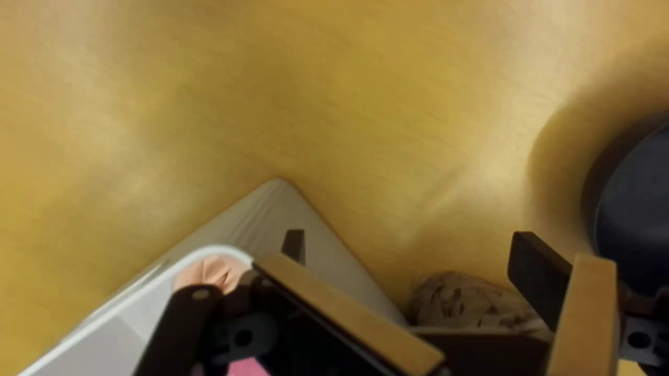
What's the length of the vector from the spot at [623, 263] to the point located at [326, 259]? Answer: 25.9 centimetres.
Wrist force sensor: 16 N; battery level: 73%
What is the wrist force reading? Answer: 16 N
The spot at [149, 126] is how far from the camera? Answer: 35.8 centimetres.
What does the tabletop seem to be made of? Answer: Wood, or a wood-look material
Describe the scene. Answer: A gripper with dark, tan-edged fingers is held above a yellowish-brown surface that looks like wood. A white container with something pink inside is at the lower left, and a round dark object is at the right edge. A crumpled or textured brown item is partly visible near the bottom.
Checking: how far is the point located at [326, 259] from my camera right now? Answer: 31.9 centimetres.
